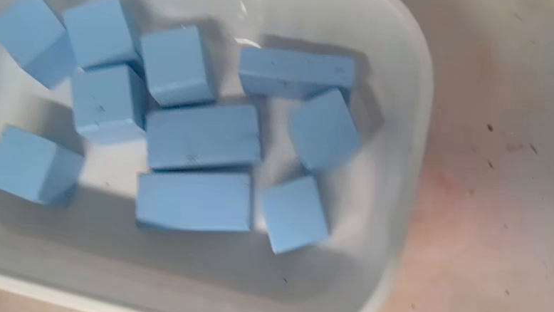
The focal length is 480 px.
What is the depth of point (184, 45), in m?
0.25
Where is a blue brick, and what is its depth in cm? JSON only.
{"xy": [325, 133], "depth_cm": 24.5}
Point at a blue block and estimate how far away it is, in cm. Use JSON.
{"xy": [191, 199], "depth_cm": 25.6}
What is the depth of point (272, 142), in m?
0.28
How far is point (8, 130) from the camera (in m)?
0.25
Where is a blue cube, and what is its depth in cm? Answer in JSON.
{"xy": [35, 169], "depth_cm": 24.5}
